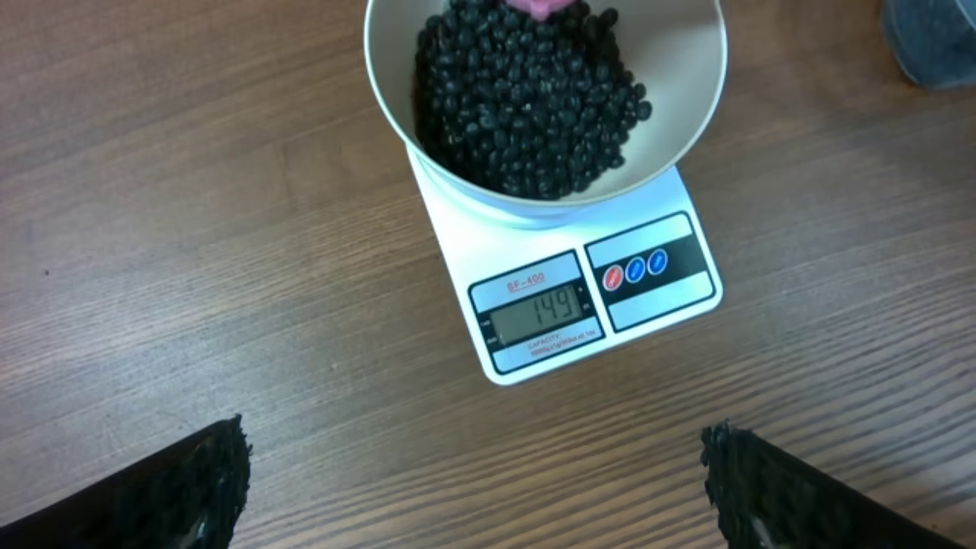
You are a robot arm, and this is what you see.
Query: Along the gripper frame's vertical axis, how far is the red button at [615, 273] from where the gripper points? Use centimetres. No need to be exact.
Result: down 6 centimetres
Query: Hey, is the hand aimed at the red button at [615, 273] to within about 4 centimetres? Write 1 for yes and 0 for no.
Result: 0
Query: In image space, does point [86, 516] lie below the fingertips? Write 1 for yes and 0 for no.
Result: 1
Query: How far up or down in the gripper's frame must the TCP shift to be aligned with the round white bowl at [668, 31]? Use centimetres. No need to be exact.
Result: up 7 centimetres
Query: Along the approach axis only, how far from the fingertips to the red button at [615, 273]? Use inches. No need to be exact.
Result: roughly 8 inches
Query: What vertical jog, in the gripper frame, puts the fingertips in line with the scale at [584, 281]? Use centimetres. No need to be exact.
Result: down 6 centimetres
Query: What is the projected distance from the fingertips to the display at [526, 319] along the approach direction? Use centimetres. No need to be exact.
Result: roughly 18 centimetres
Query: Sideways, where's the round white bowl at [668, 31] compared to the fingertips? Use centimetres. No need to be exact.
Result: right 10 centimetres
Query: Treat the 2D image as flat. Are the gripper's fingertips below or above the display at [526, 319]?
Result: below
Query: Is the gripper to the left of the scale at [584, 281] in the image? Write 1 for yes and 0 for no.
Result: 1
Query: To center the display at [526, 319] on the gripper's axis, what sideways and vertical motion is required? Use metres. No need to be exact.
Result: right 0.02 metres and down 0.08 metres
